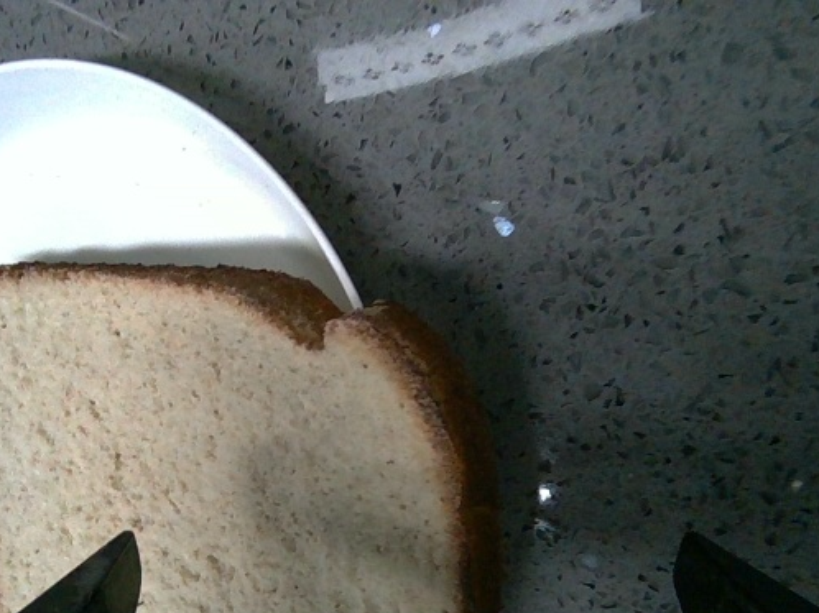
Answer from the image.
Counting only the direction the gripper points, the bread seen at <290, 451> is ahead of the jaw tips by 1.9 cm.
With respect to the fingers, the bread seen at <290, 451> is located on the left.
